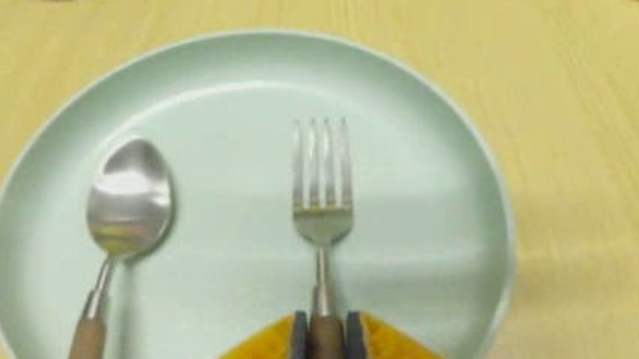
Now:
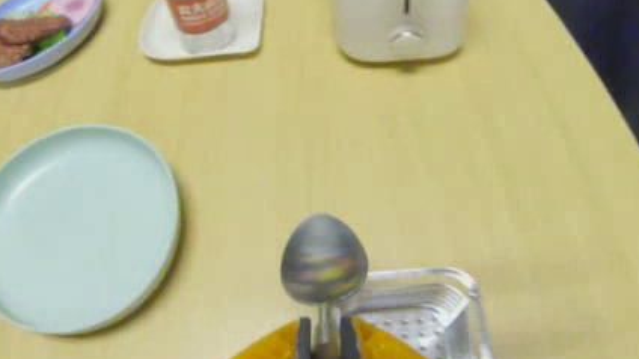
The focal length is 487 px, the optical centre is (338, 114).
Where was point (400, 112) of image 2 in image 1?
out of view
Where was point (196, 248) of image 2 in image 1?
[517, 251]
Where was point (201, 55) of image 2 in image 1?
out of view
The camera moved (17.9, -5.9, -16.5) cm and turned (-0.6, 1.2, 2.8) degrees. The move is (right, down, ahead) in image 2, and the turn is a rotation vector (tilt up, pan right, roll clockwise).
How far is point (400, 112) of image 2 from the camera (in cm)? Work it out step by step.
In image 1: out of view, so can't triangulate
Depth: about 43.1 cm
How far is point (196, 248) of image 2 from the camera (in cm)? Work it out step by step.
In image 1: (517, 251)
Lens distortion: too large to triangulate
Depth: about 34.6 cm
